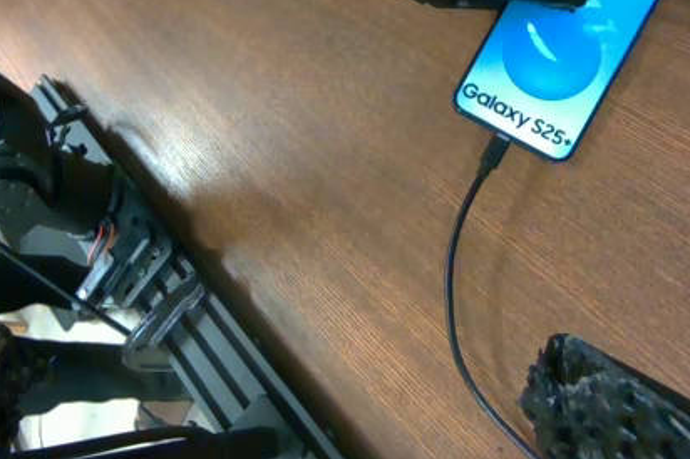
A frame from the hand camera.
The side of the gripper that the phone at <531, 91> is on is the right.
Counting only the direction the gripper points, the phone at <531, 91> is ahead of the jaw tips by 23 centimetres.
